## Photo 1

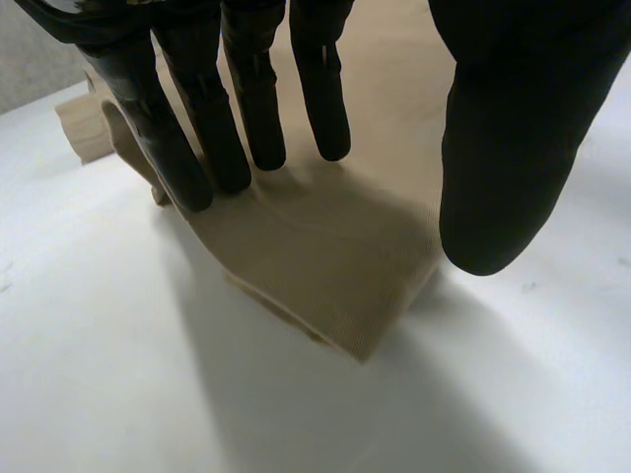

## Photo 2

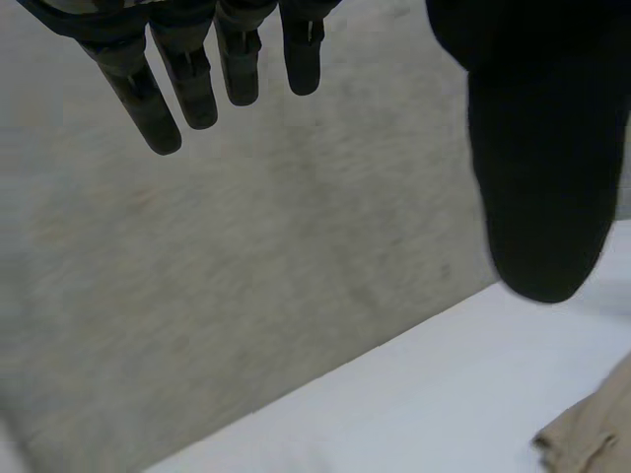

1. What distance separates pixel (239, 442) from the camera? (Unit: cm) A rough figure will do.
62
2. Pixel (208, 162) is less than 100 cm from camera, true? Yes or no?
yes
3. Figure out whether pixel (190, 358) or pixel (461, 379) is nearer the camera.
pixel (461, 379)
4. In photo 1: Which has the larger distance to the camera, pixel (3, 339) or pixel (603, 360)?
pixel (3, 339)
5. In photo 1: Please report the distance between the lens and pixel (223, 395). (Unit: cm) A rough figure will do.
23
